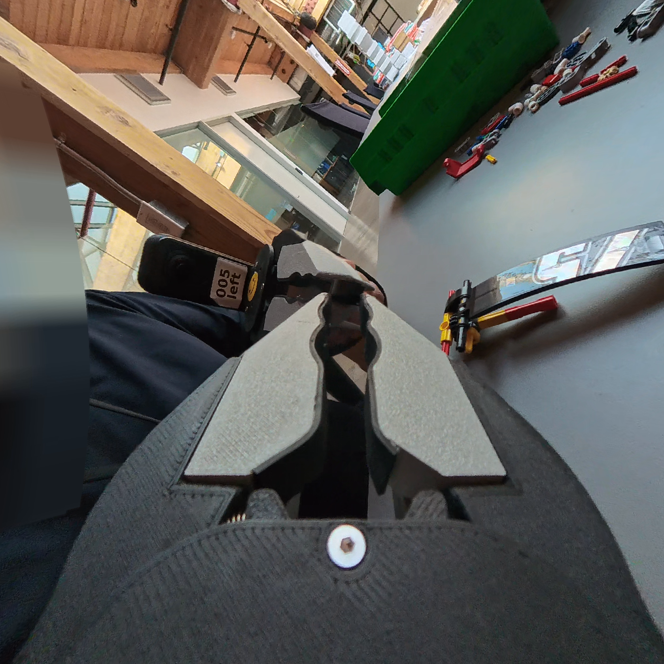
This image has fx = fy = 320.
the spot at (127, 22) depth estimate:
3.619 meters.
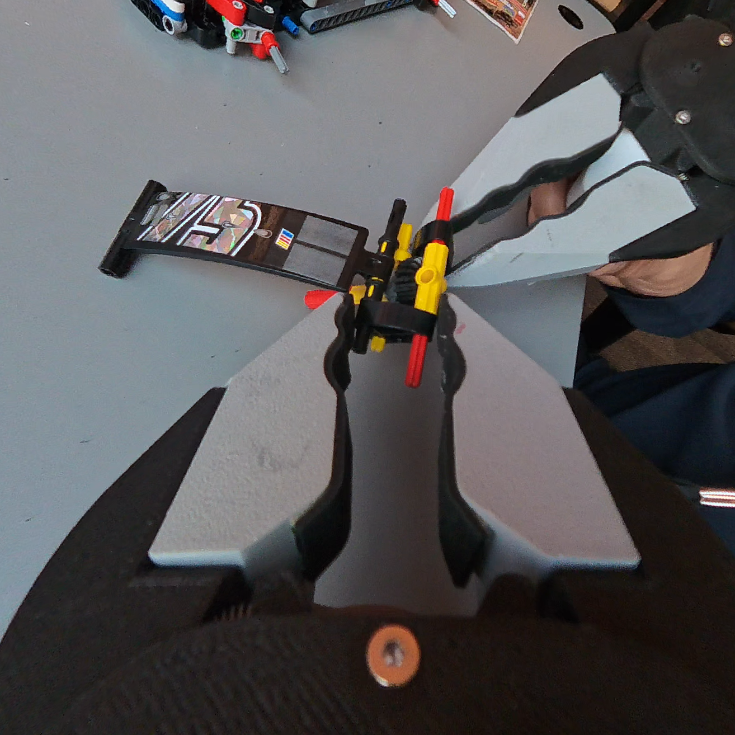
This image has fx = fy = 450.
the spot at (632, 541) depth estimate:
0.064 meters.
